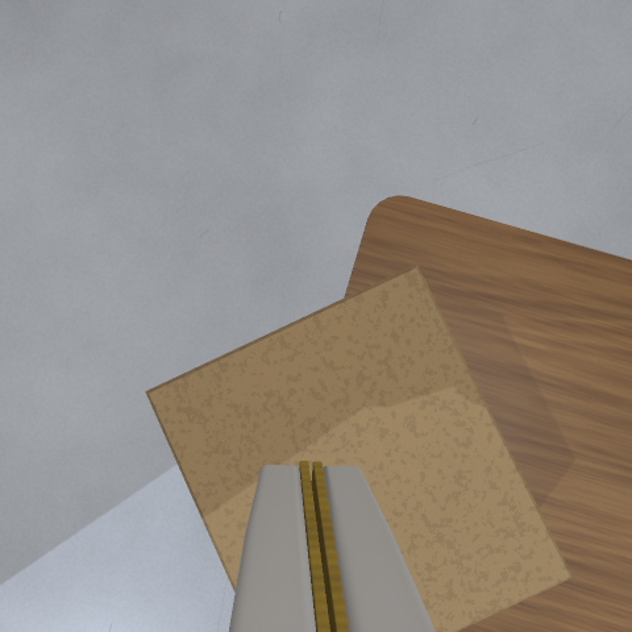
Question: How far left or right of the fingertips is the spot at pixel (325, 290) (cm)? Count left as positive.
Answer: -1.0

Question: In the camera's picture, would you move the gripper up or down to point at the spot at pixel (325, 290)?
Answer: up

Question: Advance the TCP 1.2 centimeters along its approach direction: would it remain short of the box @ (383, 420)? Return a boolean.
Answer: True

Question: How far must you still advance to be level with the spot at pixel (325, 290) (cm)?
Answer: 7.0

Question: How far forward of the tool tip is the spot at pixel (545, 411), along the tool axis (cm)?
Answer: 5.2

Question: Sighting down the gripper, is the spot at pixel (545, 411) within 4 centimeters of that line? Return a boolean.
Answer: False

